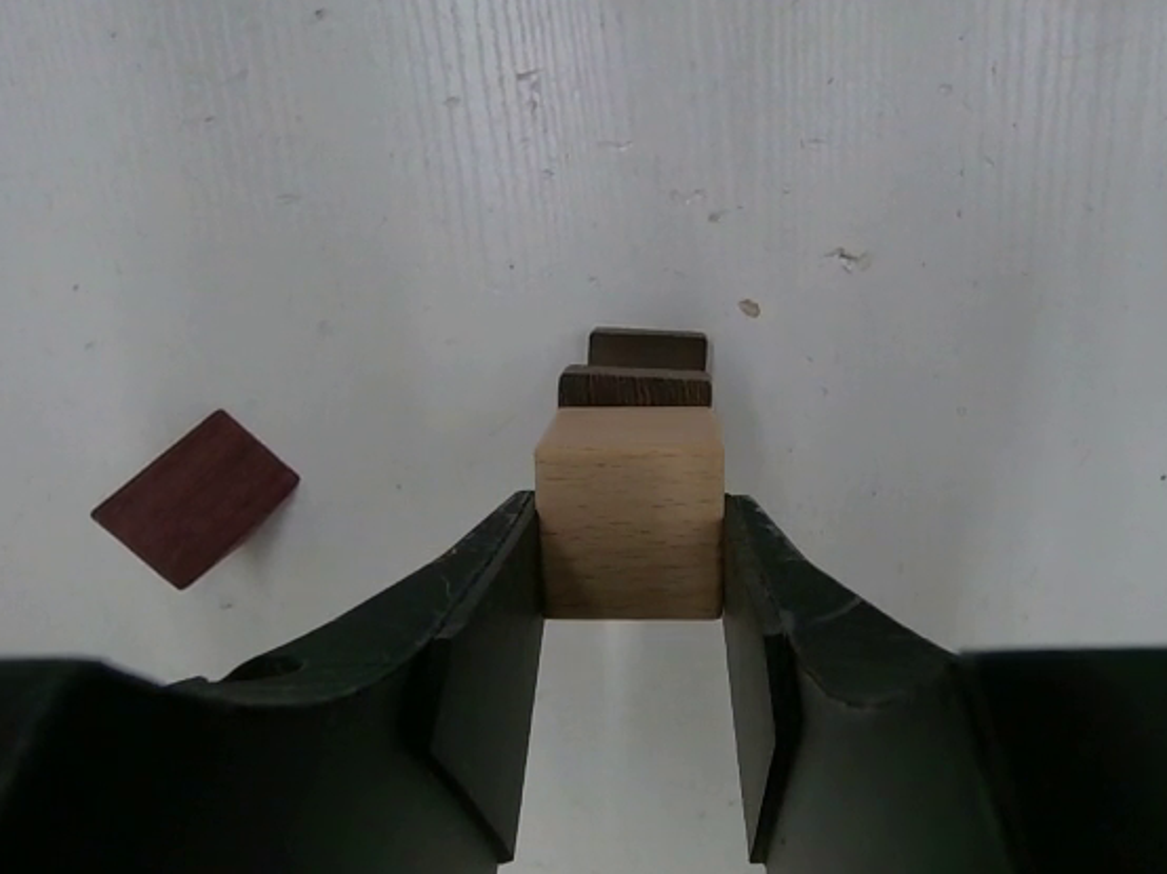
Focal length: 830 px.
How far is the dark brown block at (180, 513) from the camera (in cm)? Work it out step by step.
Real size ≈ 4.0 cm
Opposite edges: (139, 555), (256, 438)
Size in pixels = √((256 - 139)² + (555 - 438)²) = 165 px
Depth = focal length · real size / size in pixels = 830 · 4.0 / 165 = 20.1 cm
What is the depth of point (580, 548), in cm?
13.4
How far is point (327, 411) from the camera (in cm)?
22.2
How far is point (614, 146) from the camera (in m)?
0.202
